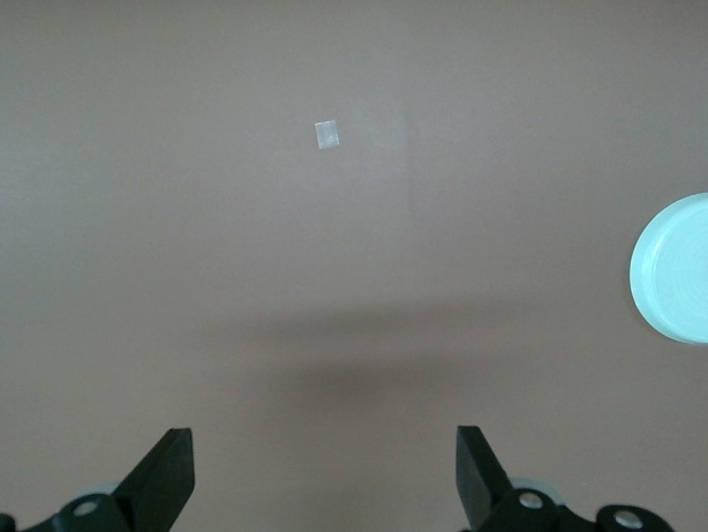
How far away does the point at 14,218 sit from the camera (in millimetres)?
543

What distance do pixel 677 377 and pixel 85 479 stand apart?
2.487 ft

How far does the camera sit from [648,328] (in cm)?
53.3

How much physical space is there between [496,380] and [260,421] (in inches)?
11.77

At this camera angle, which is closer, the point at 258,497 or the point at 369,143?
the point at 369,143

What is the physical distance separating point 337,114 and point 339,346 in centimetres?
27.5

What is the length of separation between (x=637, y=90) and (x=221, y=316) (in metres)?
0.550

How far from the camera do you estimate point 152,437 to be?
1.867 ft

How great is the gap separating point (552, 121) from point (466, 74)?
113 mm

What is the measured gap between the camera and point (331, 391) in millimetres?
555

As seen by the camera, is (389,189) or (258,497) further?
(258,497)

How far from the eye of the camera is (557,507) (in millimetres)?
102

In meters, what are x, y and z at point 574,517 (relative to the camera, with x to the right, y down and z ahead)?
(0.053, 0.061, 0.106)

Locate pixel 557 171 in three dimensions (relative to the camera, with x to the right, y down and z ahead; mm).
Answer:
(235, -109, 515)

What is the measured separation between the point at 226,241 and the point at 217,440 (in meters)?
0.254

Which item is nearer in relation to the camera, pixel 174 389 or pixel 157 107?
pixel 157 107

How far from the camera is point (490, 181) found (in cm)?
51.9

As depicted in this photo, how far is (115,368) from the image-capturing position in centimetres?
56.1

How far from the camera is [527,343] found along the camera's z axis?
53.9 cm

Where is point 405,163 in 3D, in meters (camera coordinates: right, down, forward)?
(0.059, -0.119, 0.520)

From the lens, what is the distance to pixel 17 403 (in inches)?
22.47
